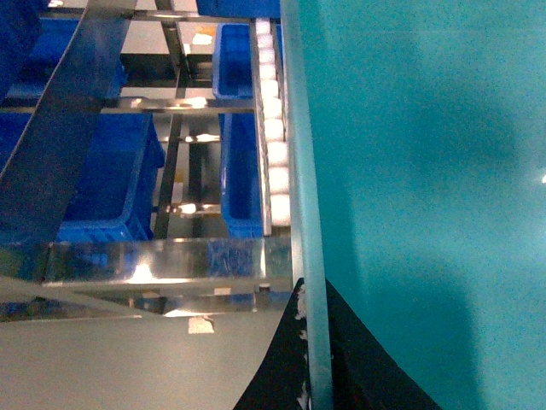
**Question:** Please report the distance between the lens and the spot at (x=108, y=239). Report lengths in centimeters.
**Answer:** 60.9 cm

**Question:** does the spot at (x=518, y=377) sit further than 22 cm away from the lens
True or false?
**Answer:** false

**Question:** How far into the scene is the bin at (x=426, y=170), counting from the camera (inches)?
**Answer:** 7.1 in

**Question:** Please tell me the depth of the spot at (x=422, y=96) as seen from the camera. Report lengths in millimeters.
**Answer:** 184 mm

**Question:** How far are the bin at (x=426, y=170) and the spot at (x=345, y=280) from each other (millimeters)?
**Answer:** 75 mm

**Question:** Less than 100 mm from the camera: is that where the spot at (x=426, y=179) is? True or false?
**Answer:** false

